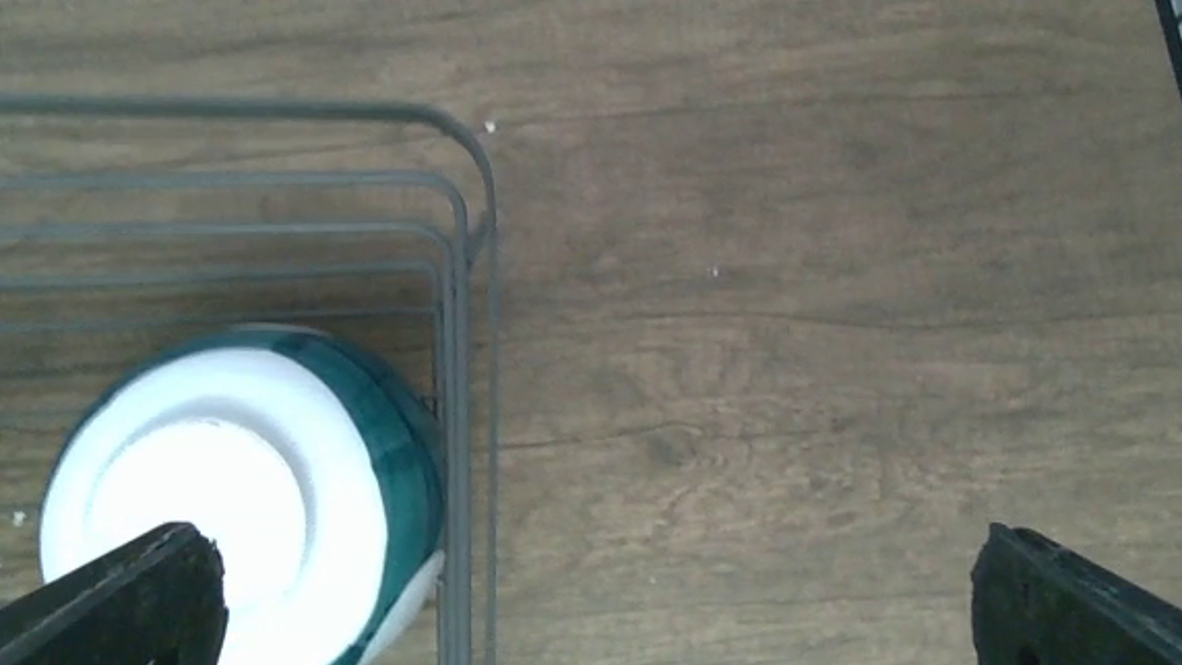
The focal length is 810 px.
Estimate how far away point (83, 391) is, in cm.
28.5
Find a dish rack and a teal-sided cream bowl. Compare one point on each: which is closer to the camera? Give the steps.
Dish rack: pixel (104, 232), depth ≈ 29.6 cm
Teal-sided cream bowl: pixel (280, 438), depth ≈ 21.0 cm
Compare the depths: 21.0 < 29.6
Closer: teal-sided cream bowl
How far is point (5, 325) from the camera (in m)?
0.286
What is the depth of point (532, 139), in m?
0.319
